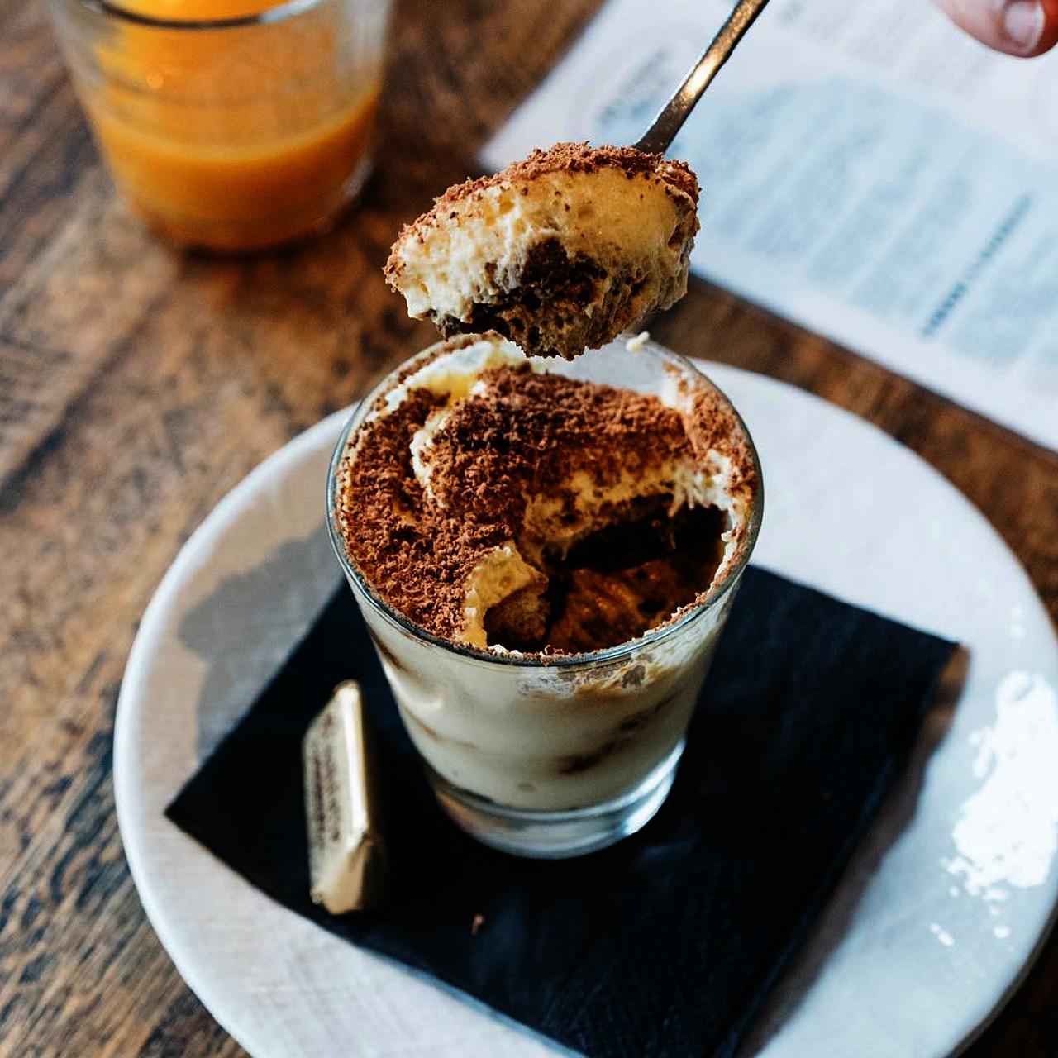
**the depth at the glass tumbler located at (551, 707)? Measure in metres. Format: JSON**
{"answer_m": 0.343}

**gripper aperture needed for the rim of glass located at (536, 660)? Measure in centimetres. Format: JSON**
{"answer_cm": 7.4}

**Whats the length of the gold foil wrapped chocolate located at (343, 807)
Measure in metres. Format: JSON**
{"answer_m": 0.044}

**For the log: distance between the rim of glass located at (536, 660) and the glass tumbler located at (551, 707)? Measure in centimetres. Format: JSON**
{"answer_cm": 1.9}

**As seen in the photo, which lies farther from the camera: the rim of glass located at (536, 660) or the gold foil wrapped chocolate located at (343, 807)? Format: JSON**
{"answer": "gold foil wrapped chocolate"}

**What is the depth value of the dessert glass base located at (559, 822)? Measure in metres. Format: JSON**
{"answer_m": 0.387}

